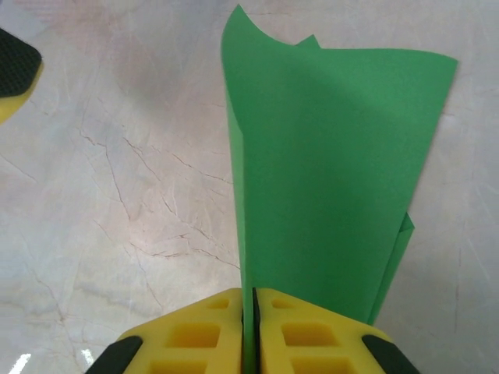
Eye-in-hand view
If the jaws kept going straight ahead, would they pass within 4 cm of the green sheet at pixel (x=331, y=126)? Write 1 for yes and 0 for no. 0
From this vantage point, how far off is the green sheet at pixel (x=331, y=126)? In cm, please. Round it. 12 cm
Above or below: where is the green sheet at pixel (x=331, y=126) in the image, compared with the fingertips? above
